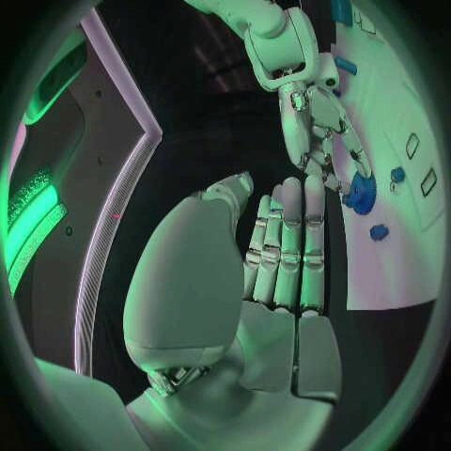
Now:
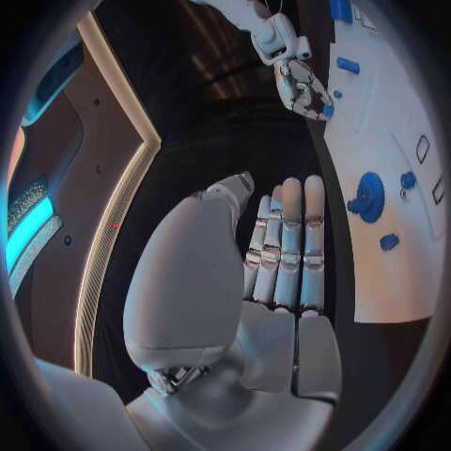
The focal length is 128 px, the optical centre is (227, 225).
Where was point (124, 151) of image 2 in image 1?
[125, 143]
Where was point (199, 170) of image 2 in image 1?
[200, 162]
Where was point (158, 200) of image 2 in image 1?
[159, 191]
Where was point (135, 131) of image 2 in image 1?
[137, 122]
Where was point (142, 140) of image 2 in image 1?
[143, 131]
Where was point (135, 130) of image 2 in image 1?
[137, 121]
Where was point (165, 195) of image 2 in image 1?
[166, 187]
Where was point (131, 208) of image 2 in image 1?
[131, 199]
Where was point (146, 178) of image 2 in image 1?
[147, 169]
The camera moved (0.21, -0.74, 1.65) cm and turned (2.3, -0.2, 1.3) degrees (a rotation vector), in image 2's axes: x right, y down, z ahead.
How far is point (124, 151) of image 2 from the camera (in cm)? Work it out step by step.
In image 1: (125, 143)
Lens distortion: too large to triangulate
Depth by eye ≈ 107.5 cm
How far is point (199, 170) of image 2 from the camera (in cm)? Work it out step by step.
In image 1: (200, 162)
Lens distortion: too large to triangulate
Depth by eye ≈ 99.1 cm
